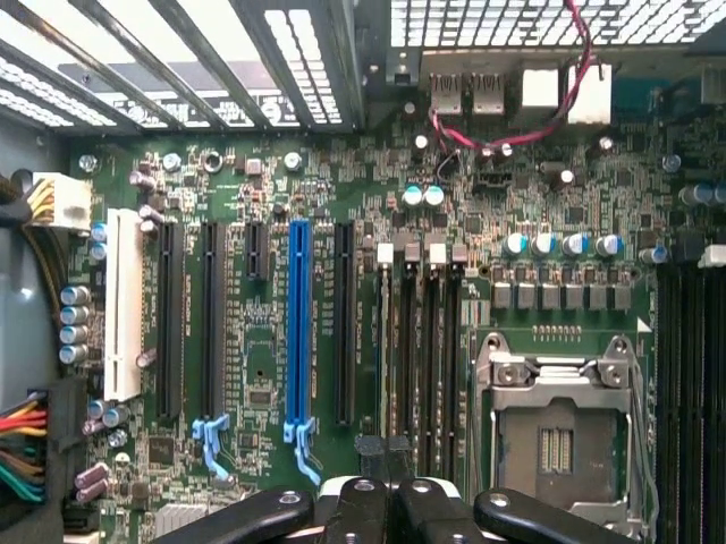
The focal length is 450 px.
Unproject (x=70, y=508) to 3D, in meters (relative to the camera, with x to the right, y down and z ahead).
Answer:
(-0.141, 0.112, 0.213)

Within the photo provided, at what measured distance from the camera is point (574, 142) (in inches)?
7.79

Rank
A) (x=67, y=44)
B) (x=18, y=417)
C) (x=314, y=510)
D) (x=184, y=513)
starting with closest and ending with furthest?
1. (x=314, y=510)
2. (x=67, y=44)
3. (x=18, y=417)
4. (x=184, y=513)

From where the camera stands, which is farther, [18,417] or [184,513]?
[184,513]

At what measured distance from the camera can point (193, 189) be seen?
0.697 ft

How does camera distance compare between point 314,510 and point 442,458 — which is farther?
point 442,458

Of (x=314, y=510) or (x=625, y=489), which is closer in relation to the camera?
(x=314, y=510)

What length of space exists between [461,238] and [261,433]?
130 mm

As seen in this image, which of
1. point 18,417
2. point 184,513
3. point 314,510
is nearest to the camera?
point 314,510

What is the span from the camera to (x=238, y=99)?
0.565 feet

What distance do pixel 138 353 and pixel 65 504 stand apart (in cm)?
8.4

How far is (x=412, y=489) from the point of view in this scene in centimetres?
9.9

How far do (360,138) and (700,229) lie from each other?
0.159 m

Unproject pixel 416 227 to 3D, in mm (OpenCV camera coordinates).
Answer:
(25, -23, 206)

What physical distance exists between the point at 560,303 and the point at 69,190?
227mm

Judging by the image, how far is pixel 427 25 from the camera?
6.12 inches

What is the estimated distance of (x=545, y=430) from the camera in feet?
0.651

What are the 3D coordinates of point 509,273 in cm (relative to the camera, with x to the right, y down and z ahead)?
(6.7, -0.2, 20.2)

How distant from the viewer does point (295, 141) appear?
0.688 ft

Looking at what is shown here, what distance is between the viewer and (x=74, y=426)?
0.202 meters

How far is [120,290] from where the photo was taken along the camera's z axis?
0.201 meters

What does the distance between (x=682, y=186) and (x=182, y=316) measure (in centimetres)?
23.7

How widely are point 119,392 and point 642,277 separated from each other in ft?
0.789
